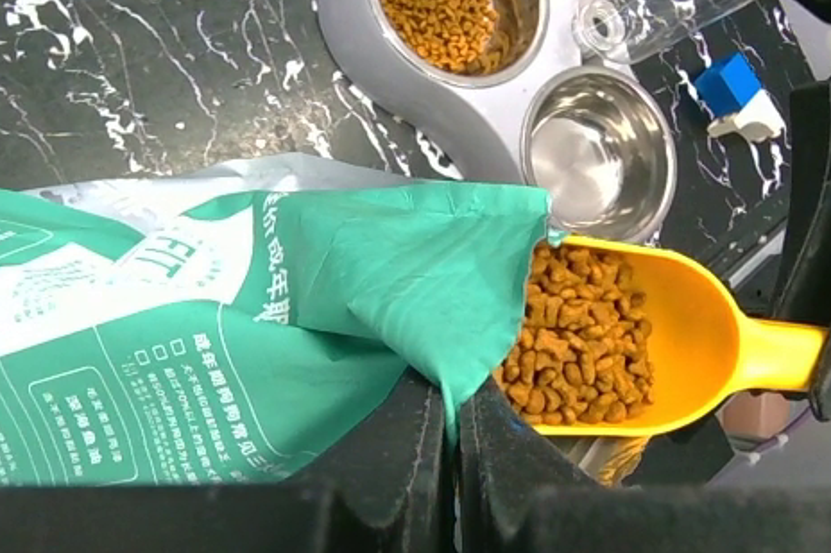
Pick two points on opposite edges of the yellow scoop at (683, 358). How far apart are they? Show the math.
Real size ≈ 5.2 cm
Edge pixels: (672, 429), (699, 265)
Apparent size = √((699 − 672)² + (429 − 265)²) = 166 px
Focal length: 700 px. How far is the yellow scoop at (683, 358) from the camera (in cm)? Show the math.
Distance = focal length × real size ÷ apparent size = 700 × 5.2 ÷ 166 = 21.9 cm
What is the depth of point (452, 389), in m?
0.117
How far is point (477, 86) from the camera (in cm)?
46.0
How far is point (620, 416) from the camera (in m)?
0.216
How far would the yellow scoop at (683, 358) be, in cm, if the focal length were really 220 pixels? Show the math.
Distance = focal length × real size ÷ apparent size = 220 × 5.2 ÷ 166 = 6.9 cm
